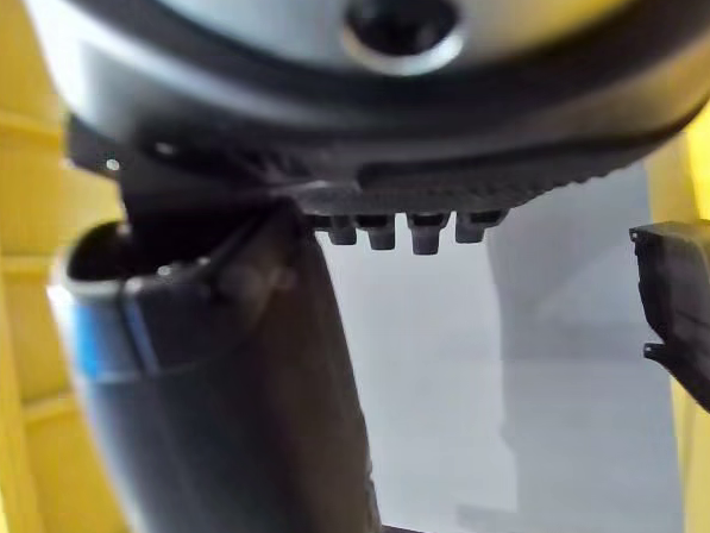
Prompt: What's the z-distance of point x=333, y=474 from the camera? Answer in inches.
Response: 3.0 in.

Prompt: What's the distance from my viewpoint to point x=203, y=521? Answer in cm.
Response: 6.5 cm.

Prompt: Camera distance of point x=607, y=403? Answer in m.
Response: 0.138 m.

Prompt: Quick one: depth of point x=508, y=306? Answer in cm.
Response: 15.5 cm.

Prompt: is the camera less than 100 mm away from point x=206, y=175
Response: Yes.

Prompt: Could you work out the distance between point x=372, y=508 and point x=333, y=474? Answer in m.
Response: 0.011 m.

